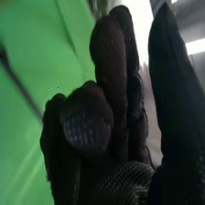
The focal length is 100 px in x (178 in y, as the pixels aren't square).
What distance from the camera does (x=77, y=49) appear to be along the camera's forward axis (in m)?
1.29

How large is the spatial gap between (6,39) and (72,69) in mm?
609

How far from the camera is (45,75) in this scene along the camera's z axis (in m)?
1.11

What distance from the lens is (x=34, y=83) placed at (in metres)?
1.05

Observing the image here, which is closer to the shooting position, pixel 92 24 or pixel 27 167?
pixel 27 167

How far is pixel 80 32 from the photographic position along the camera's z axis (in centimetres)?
130.7

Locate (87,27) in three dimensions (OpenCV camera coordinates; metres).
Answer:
(-0.213, -0.551, 1.367)

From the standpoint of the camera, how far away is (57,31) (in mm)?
1164

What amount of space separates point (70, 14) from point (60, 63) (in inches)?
14.32

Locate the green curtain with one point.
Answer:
(32,151)

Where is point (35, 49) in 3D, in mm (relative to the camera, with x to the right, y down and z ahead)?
(-700, -299, 1051)

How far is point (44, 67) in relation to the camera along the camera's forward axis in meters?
1.10

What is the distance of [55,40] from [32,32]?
0.21 metres

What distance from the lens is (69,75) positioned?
1245mm

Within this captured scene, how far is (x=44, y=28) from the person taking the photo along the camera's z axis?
1093mm

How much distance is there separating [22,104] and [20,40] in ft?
1.15

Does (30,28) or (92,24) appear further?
(92,24)
